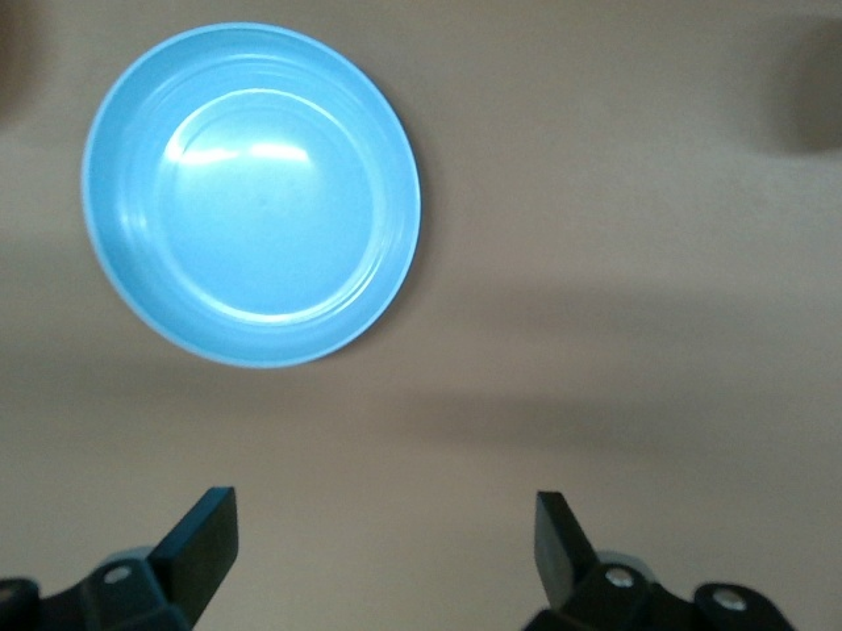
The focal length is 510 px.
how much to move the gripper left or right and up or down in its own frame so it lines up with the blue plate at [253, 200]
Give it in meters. 0.095 meters left and 0.114 meters up
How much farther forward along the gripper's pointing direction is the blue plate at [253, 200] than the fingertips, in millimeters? 169 millimeters
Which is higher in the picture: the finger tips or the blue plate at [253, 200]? the blue plate at [253, 200]
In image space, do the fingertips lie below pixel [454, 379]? yes
